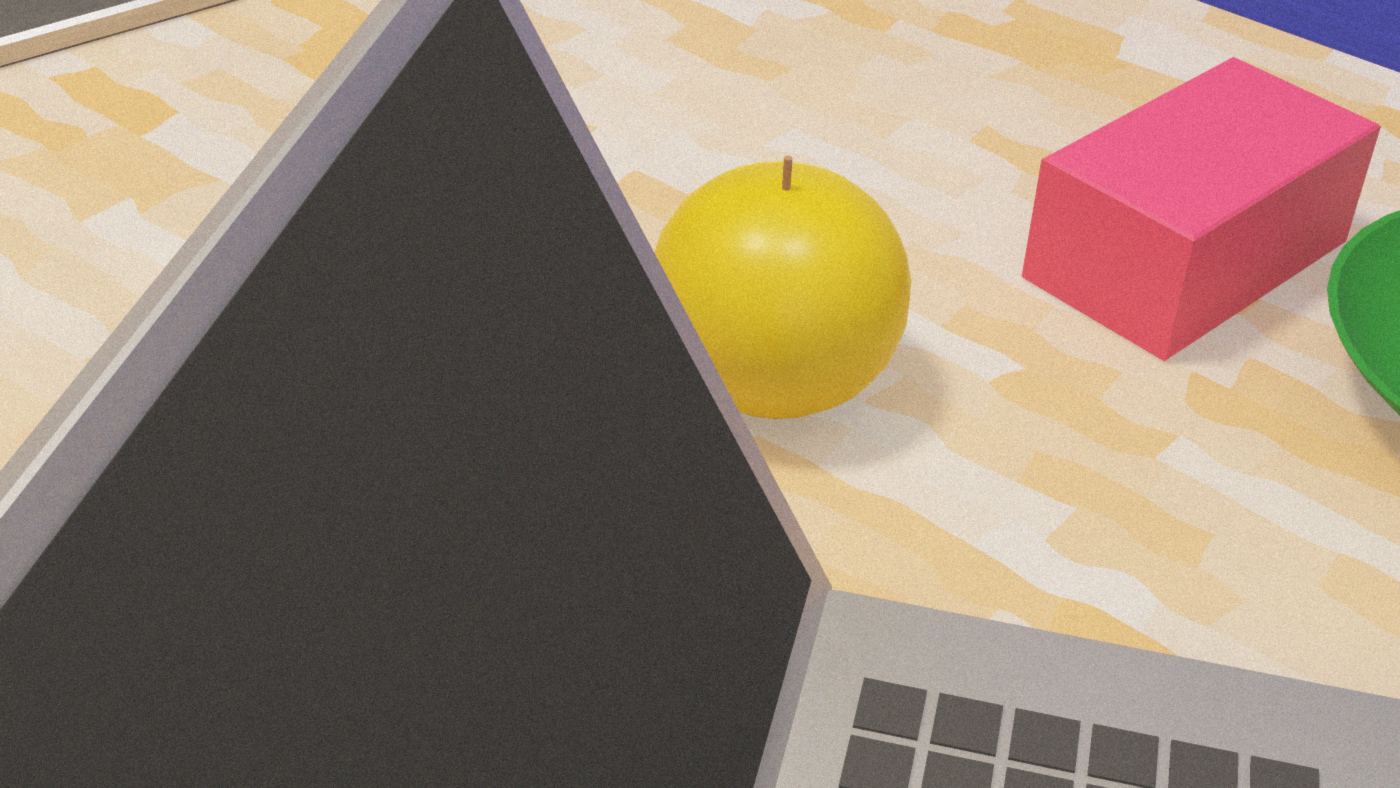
1. Which one is deeper in the image, the block seen at <1196, 204> or point <372, 529>?
The block seen at <1196, 204> is further away.
2. What depth does the camera see point <1061, 184> at?
About 58.7 cm.
3. please estimate depth for point <223, 597>
28.3 cm.
4. Would you say point <971, 779> lies more than 97 cm from where the camera is?
no
5. Is point <518, 81> less than 20 cm away from where the picture was taken?
no
